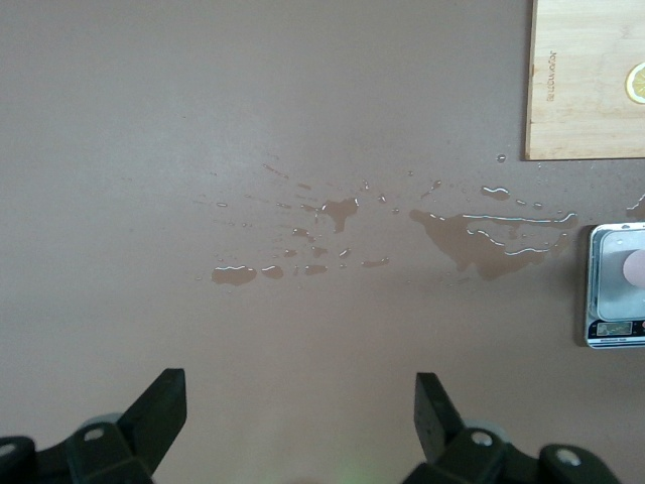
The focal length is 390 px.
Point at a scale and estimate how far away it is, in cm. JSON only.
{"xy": [615, 325], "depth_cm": 61.8}
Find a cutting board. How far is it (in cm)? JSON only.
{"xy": [588, 42], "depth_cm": 56.5}
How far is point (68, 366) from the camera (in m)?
0.67
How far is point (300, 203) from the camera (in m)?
0.62
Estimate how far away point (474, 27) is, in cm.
57.1
